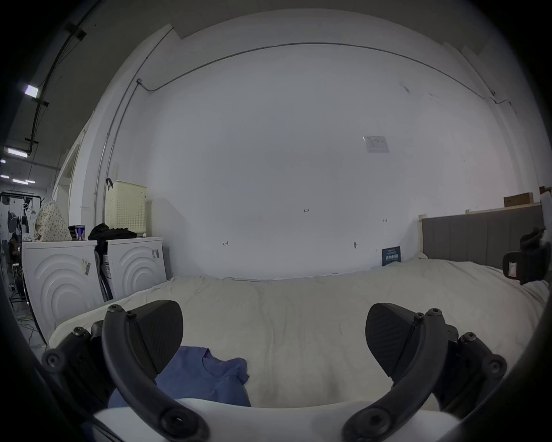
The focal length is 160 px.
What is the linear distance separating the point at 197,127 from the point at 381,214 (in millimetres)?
1835

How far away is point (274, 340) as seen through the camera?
40.3cm

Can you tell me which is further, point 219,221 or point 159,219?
point 159,219

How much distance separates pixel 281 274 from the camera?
1168 millimetres

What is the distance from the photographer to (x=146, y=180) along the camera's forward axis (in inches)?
55.51

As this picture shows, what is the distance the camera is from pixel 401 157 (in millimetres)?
1073

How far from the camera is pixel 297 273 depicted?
1152 mm

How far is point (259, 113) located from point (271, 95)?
23.9cm

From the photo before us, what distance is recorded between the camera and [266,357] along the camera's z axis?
32.7 cm

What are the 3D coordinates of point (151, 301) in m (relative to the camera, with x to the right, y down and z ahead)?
(-0.645, 0.411, 0.624)

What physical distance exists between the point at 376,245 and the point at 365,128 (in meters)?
0.981

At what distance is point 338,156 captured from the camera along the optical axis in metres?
1.154

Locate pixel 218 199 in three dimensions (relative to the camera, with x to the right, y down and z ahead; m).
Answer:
(-0.466, -0.184, 1.270)

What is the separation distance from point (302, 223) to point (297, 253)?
0.705 feet

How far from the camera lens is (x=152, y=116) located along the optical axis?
1477 millimetres

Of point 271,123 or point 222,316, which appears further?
point 271,123

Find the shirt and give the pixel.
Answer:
[206, 380]

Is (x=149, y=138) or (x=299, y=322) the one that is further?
(x=149, y=138)
